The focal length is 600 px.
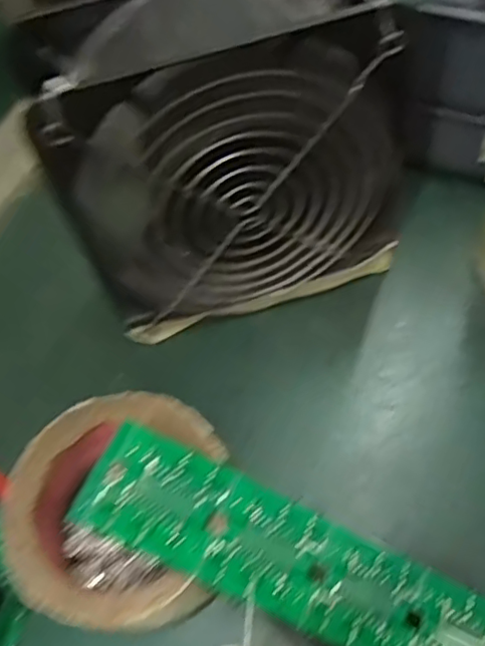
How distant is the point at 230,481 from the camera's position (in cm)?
22.5

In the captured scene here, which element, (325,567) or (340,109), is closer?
(325,567)

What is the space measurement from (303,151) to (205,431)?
4.87 inches

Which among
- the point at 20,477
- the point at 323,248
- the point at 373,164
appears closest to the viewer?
the point at 20,477

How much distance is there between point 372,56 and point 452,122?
130 millimetres

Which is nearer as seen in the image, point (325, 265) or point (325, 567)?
point (325, 567)

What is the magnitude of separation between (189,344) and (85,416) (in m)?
0.09

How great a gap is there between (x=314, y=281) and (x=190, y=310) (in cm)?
6.9

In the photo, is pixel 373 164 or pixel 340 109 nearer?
pixel 340 109

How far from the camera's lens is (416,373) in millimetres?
300

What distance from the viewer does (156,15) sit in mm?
232

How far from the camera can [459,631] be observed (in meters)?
0.22

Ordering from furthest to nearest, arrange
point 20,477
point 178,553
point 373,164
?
1. point 373,164
2. point 20,477
3. point 178,553

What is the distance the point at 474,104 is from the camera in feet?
1.06

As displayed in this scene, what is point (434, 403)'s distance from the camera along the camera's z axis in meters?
0.29

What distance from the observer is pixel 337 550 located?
224 millimetres

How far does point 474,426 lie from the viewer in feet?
0.93

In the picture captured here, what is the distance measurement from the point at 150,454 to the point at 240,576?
5.5 cm

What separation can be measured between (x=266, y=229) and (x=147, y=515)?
0.14 meters

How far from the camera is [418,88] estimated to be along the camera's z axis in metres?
0.33

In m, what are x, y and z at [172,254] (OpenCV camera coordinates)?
(-0.033, -0.031, 0.285)

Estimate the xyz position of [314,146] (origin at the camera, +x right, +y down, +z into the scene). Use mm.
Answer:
(31, -73, 256)

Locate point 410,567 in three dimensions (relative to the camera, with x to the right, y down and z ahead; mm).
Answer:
(67, 99, 229)
